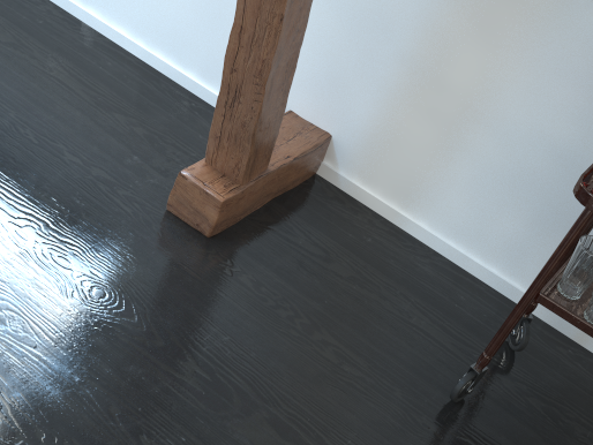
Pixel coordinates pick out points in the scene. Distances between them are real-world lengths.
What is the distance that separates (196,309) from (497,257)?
1.02 meters

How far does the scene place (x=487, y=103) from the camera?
122 inches

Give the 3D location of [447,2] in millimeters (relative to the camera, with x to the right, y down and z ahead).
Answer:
(441, -647, 3040)

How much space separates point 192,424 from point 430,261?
1.15 metres

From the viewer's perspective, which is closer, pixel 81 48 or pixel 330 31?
pixel 330 31

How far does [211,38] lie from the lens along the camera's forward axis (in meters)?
3.55

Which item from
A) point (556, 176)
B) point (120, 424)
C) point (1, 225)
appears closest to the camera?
point (120, 424)

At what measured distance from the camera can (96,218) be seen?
9.71ft

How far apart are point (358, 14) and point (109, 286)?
3.86 feet

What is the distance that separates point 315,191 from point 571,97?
0.89m

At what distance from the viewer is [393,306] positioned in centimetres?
308

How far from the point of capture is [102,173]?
314cm

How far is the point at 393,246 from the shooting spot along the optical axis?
3.32m

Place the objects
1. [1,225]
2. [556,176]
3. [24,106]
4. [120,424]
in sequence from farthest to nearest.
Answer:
[24,106], [556,176], [1,225], [120,424]

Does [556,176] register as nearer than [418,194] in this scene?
Yes

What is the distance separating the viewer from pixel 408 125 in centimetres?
326

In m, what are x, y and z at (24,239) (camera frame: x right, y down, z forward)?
(-0.75, 0.05, 2.79)

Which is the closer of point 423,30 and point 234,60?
point 234,60

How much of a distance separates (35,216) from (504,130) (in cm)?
140

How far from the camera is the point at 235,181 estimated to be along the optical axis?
3.05 meters

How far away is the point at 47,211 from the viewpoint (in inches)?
115

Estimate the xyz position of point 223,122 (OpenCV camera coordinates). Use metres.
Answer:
(-0.21, -0.29, 2.96)

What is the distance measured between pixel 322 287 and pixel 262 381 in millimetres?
466
